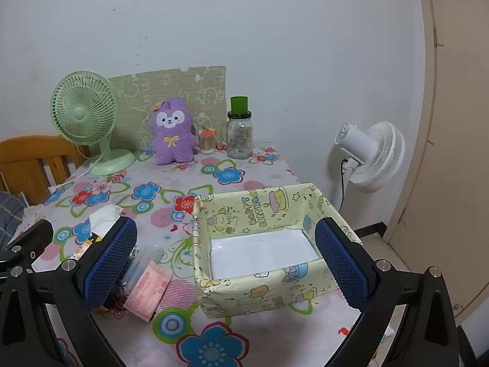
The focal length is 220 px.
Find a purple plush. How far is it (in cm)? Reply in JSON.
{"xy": [175, 141], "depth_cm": 63.5}
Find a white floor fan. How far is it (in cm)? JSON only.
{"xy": [375, 152], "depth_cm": 63.8}
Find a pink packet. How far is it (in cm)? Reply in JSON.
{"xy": [142, 302], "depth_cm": 22.4}
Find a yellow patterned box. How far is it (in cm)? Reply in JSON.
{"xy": [224, 215], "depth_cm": 32.4}
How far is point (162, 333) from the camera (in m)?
0.196
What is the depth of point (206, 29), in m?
0.628
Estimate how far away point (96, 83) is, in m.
0.472
